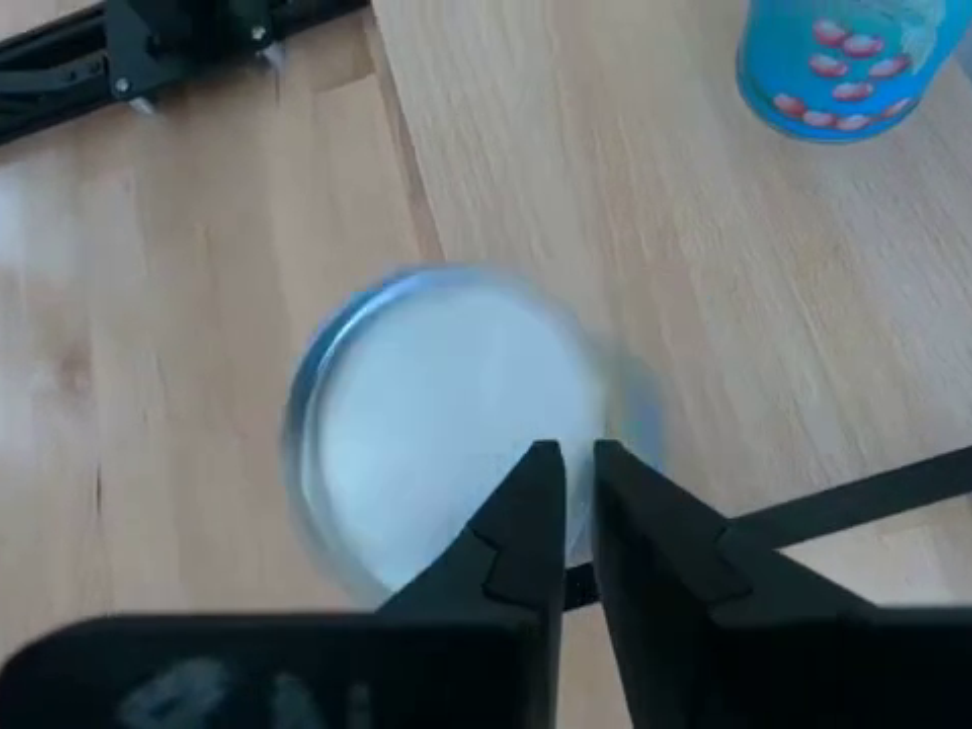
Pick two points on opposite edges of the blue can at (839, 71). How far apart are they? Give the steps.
True size ≈ 6.1 cm
Endpoints: (738, 71), (934, 71)
Apparent size = 934 - 738 = 196 px
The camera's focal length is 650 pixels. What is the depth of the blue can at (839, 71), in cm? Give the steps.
Depth = focal length × true size / apparent size = 650 × 6.1 / 196 = 20.2 cm
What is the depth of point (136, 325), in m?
0.436
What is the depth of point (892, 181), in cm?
21.9
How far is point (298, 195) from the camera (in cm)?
43.8
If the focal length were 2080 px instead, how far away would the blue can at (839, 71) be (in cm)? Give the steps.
Depth = focal length × true size / apparent size = 2080 × 6.1 / 196 = 64.7 cm
